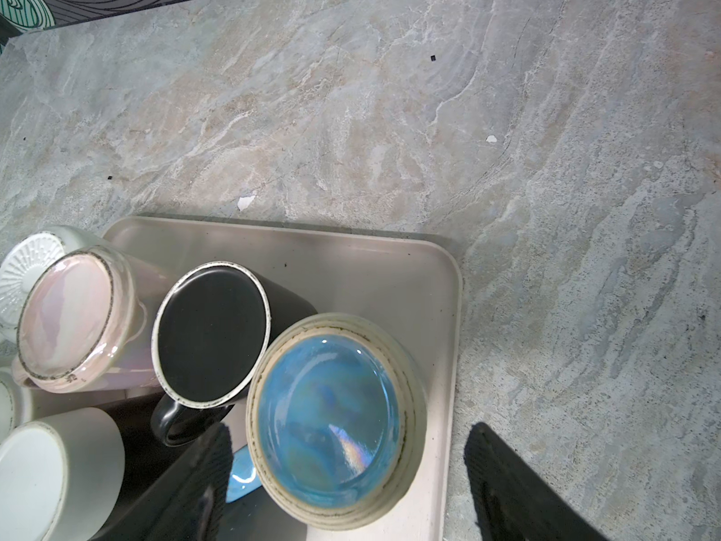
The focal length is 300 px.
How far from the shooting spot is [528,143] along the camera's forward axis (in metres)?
0.282

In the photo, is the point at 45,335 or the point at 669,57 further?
the point at 669,57

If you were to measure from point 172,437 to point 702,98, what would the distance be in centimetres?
47.3

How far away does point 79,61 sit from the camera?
44.5 cm

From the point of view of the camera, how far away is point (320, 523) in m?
0.125

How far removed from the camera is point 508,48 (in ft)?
1.033

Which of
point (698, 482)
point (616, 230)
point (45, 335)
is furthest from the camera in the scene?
point (616, 230)

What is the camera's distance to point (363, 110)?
326mm

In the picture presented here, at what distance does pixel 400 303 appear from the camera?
25.8cm

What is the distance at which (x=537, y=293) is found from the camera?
0.808ft

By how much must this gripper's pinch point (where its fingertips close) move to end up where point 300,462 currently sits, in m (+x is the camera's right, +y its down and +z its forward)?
(-0.021, 0.028, 0.036)

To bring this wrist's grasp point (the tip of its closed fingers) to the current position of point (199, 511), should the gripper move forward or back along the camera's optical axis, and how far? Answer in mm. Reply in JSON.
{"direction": "back", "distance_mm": 18}

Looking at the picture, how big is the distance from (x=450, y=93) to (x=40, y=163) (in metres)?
0.537

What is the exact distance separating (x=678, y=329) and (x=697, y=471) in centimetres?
8.2

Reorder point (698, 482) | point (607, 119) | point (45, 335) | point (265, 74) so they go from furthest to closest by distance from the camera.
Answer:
point (265, 74) → point (607, 119) → point (698, 482) → point (45, 335)

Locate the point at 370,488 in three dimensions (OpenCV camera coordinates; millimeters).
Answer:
(4, 82, 124)

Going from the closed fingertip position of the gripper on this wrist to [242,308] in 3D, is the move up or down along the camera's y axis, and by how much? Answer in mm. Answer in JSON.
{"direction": "up", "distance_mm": 29}

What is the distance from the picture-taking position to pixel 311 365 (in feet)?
0.470

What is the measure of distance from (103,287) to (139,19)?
0.497m

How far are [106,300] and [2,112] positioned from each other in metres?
0.554

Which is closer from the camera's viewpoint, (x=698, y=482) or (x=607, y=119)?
(x=698, y=482)

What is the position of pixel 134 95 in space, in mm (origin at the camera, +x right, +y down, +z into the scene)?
(-312, -224, 397)

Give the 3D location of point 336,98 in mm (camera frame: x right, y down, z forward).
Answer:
(-27, -180, 337)

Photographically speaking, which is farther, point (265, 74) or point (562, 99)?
point (265, 74)

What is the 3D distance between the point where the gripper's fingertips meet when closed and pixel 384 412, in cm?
3.9

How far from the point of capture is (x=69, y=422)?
0.180 m

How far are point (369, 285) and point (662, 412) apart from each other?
21.2 cm
